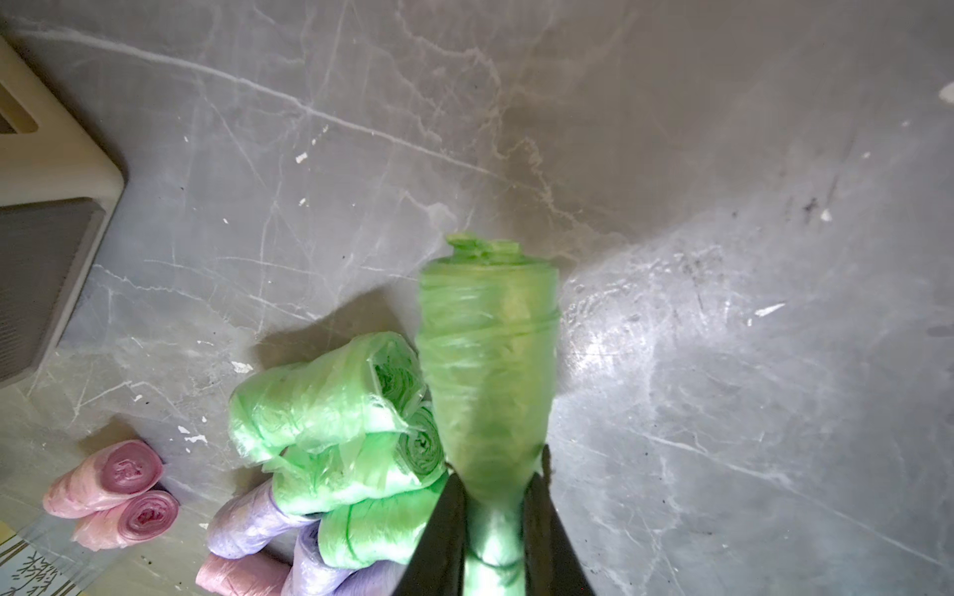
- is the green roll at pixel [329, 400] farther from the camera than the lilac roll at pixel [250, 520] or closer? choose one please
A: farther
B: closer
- B: closer
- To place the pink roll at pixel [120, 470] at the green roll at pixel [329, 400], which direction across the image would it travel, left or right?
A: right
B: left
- A: right
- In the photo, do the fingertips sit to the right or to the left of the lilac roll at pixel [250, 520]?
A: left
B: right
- B: right
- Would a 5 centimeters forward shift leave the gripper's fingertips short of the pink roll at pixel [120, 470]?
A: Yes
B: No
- A: Yes
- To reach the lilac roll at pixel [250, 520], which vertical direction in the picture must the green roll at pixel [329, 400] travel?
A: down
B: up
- A: down
